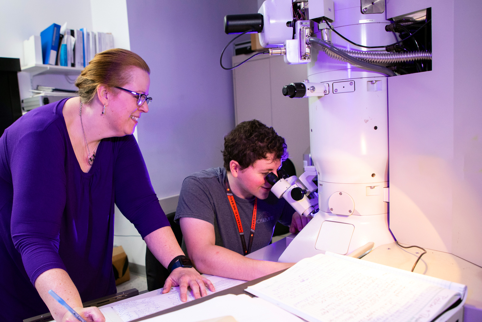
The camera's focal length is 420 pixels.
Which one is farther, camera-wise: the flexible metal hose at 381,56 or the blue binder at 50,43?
The blue binder.
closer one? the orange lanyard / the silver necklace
The silver necklace.
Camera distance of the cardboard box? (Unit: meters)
About 3.08 meters.
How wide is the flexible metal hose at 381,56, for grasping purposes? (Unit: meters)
About 0.03 meters.
